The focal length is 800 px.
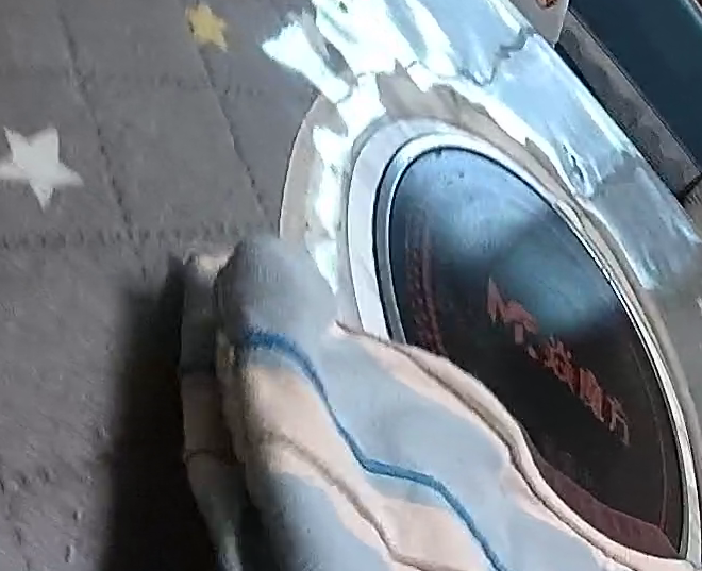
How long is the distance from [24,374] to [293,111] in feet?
0.51

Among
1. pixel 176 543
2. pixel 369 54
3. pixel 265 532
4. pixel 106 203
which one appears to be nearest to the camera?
pixel 265 532

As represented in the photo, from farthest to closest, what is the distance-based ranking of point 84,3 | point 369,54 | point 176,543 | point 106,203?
point 369,54, point 84,3, point 106,203, point 176,543

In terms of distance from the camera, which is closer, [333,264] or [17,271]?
[17,271]

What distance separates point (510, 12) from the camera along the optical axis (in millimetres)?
551

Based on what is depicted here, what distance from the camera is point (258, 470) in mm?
145

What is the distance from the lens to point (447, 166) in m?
0.35

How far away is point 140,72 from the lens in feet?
0.77

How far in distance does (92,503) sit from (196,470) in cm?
2.4

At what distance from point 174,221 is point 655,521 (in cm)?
27.1

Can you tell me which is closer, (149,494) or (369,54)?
(149,494)

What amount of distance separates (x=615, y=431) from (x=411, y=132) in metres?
0.17

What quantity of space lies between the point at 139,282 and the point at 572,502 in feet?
0.63

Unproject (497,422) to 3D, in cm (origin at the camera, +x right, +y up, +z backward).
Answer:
(4.7, -4.3, -24.6)

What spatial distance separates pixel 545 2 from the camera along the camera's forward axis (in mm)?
1505

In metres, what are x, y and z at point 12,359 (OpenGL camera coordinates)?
(-0.073, -0.014, -0.159)

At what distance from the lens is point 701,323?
537mm

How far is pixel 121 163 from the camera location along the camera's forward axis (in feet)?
0.69

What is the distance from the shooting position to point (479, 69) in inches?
17.43

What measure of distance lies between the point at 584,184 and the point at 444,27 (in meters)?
0.13

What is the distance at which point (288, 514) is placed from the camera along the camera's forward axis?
14.0cm

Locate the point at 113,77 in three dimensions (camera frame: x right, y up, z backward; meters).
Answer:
(-0.070, 0.064, -0.224)

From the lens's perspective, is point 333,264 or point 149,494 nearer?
point 149,494
